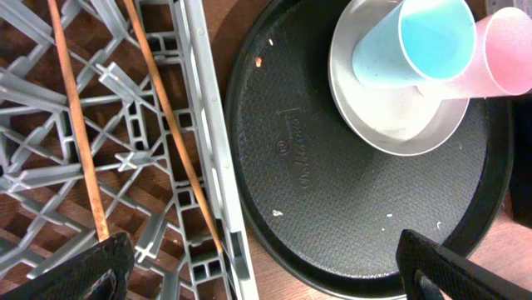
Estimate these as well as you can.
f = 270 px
1. Distance from the end of the fingers to the round black tray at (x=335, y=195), please.
[1] 4.8 in [2] 24.0 in [3] 14.0 in [4] 8.2 in
[4] 8.2 in
